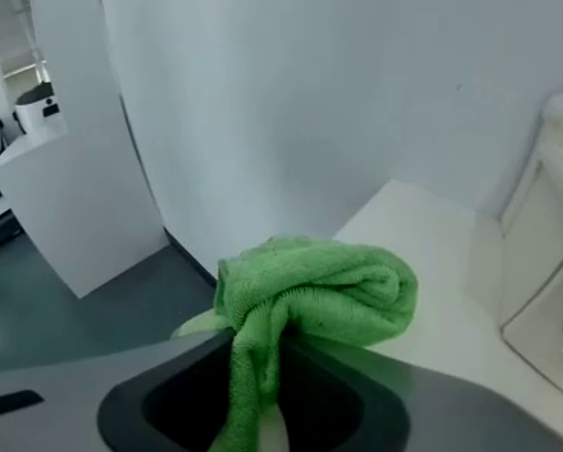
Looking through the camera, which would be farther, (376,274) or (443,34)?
(443,34)

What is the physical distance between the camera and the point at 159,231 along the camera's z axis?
44.98 inches

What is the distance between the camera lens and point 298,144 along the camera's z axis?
0.313m

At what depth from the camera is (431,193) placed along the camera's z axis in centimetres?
22.5

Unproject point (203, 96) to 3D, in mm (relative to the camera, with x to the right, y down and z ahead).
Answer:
(-150, -252, 393)

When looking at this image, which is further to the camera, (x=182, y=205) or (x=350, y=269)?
(x=182, y=205)

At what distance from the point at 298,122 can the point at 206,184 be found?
0.347 m

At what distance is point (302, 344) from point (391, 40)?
0.257 m

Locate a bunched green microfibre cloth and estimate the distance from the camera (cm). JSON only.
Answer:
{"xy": [310, 293], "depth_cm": 10.0}

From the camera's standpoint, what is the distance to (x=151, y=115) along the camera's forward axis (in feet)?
1.955

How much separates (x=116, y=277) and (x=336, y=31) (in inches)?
53.63

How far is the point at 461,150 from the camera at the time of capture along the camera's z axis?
0.609 feet

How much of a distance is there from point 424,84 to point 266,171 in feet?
0.879

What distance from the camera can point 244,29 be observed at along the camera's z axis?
0.845 ft

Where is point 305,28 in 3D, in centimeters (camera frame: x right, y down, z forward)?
(3.2, -22.5, 21.2)

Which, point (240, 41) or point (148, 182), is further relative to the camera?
point (148, 182)

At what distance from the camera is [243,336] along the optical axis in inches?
3.76

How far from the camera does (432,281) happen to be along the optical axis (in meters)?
0.141
